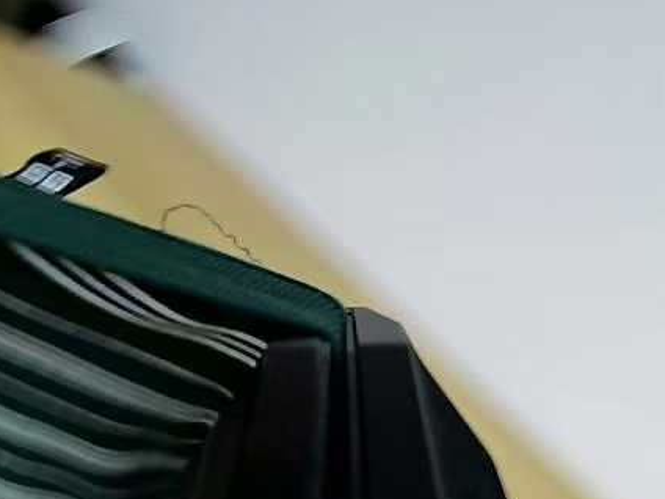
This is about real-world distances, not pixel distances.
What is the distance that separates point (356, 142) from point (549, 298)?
13.85 inches

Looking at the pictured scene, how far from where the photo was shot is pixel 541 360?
0.580 m

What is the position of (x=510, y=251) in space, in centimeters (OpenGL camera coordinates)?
(22.5, -0.3, -59.5)

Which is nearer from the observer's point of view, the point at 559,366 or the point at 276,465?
the point at 276,465

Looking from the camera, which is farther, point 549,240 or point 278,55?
point 278,55

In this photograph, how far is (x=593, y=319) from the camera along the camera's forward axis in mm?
541

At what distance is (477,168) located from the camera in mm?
615

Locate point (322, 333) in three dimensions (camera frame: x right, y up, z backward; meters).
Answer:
(-0.002, -0.014, -0.081)

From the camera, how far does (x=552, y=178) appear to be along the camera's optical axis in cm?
55.9

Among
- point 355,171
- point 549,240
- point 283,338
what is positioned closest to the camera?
point 283,338

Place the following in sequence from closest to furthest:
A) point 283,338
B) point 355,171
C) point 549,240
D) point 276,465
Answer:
point 276,465 → point 283,338 → point 549,240 → point 355,171

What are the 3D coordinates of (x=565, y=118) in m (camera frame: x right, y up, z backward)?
(0.266, 0.149, -0.547)

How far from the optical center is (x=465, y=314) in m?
0.639

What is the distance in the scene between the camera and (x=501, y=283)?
1.985ft

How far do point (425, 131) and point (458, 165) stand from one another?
69mm

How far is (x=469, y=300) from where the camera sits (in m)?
0.633

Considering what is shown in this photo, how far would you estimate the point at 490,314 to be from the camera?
0.617m

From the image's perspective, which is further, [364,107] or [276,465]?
[364,107]

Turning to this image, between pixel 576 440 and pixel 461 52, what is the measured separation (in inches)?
19.77

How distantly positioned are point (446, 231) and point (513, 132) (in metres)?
0.149

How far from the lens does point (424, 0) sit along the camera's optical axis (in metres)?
0.645

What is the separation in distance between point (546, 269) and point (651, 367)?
0.499 ft

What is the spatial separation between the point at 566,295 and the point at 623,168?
153 mm
